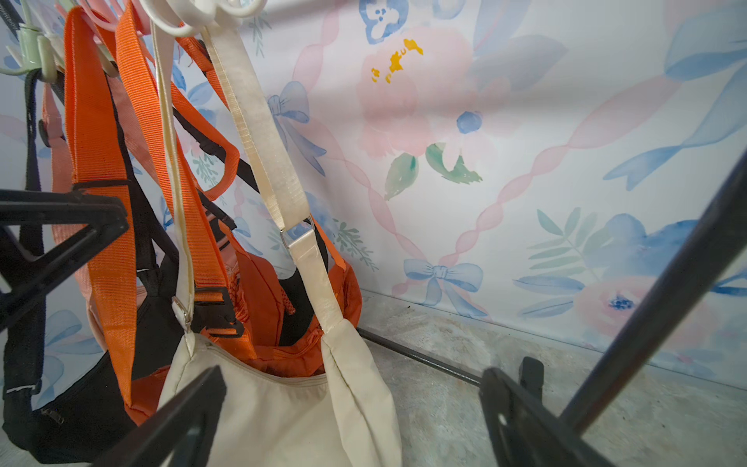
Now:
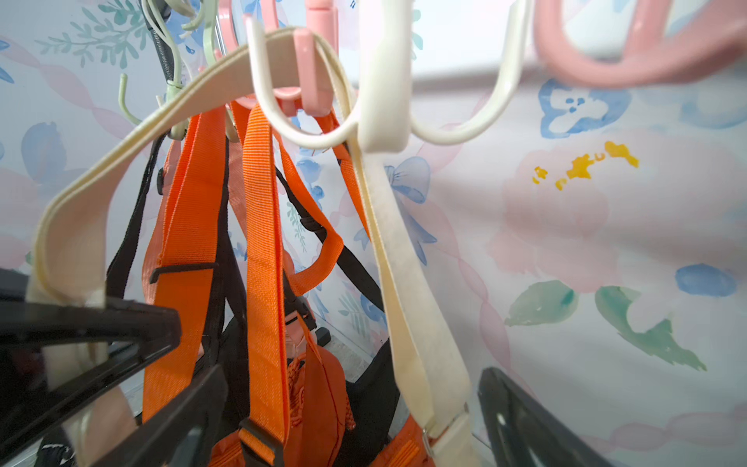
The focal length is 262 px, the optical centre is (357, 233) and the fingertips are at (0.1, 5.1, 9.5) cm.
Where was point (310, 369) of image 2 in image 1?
[243, 268]
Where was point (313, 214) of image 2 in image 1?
[209, 135]
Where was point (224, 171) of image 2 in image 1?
[112, 106]
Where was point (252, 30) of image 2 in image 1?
out of view
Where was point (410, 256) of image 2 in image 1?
[263, 111]
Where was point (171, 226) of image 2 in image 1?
[77, 146]
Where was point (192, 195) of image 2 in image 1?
[87, 120]
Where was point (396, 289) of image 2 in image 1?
[248, 132]
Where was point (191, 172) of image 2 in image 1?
[80, 97]
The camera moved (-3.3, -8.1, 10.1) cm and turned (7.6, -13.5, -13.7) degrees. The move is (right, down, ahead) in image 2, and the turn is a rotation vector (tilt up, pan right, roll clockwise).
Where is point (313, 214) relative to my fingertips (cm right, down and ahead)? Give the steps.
In image 1: (209, 135)
Lens distortion: small, but non-square pixels can throw off triangulation
Estimated depth ≈ 26.2 cm
Right of the camera = (x - centre x) × depth / focal length = (313 - 357) × 26.2 / 262 = -4.4 cm
Down from the camera = (y - centre y) × depth / focal length = (214 - 233) × 26.2 / 262 = -1.9 cm
Offset = (right, down, depth) - fingertips = (-4.4, -1.9, 26.2) - (0.1, 5.1, 9.5) = (-4.5, -7.0, 16.7) cm
Between the fingers? no
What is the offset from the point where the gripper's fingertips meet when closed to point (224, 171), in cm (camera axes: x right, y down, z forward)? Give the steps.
In image 1: (112, 106)
Lens distortion: small, but non-square pixels can throw off triangulation
Estimated depth ≈ 21.0 cm
Right of the camera ≈ -10.6 cm
Down from the camera ≈ -4.6 cm
Offset = (right, down, depth) - fingertips = (-10.6, -4.6, 21.0) - (0.1, 5.1, 9.5) = (-10.7, -9.7, 11.5) cm
Between the fingers? no
